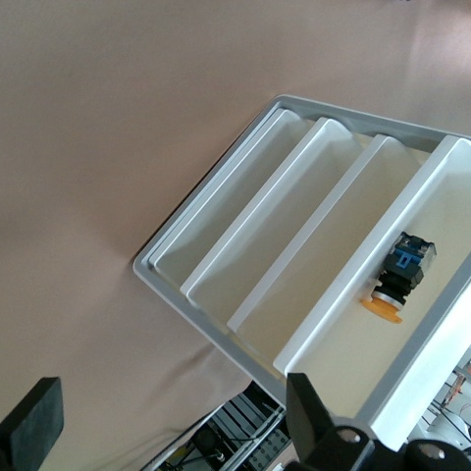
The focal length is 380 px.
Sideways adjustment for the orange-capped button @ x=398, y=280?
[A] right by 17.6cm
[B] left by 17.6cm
[A] right by 17.6cm
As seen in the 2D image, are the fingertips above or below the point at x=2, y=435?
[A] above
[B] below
[A] above
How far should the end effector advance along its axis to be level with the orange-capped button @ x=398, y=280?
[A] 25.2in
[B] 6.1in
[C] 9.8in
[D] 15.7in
[B] 6.1in
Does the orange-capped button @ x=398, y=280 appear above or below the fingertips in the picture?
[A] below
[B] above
[B] above
